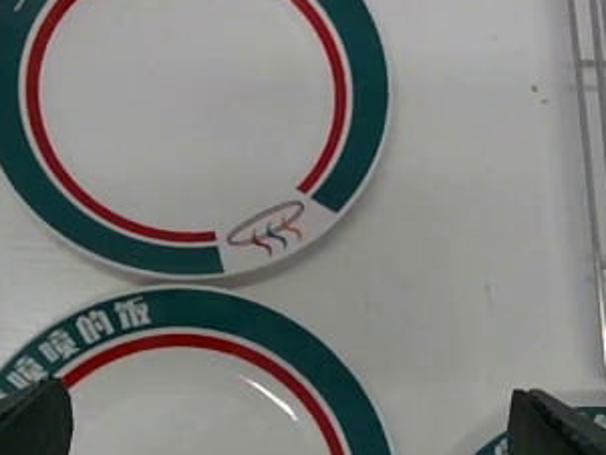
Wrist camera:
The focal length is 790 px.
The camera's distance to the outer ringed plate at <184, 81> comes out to 407 mm.
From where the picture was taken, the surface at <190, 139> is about 400 mm away.
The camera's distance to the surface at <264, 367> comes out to 370 mm.
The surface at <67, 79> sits 400 mm from the camera.
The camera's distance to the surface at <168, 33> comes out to 413 mm.
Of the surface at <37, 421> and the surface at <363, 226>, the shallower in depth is the surface at <37, 421>.
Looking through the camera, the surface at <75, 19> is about 407 mm away.
